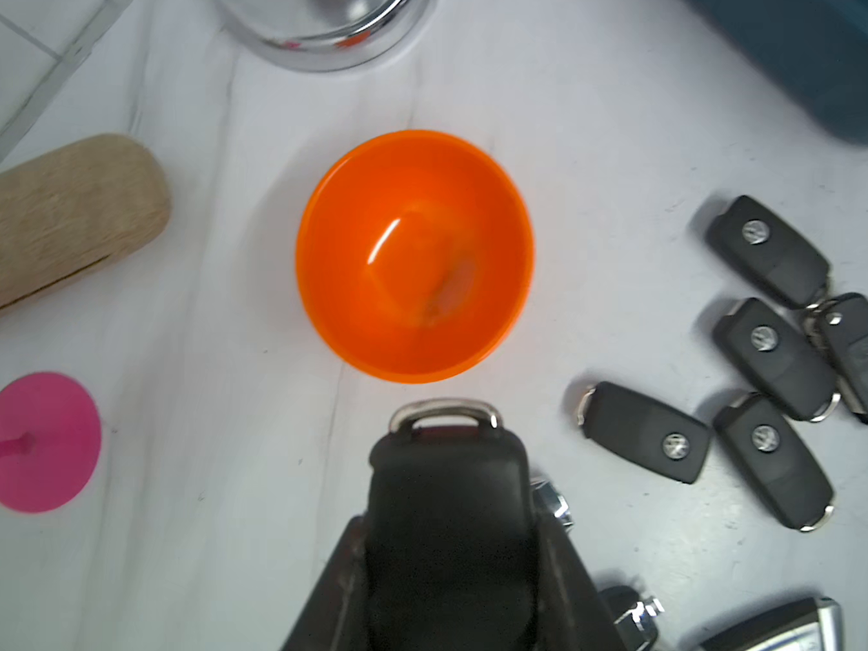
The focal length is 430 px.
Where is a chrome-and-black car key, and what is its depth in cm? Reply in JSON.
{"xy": [757, 244], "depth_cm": 23.3}
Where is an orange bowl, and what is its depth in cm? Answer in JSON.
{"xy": [413, 249], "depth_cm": 24.5}
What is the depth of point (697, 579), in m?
0.232
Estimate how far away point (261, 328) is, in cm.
25.4
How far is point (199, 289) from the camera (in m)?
0.258
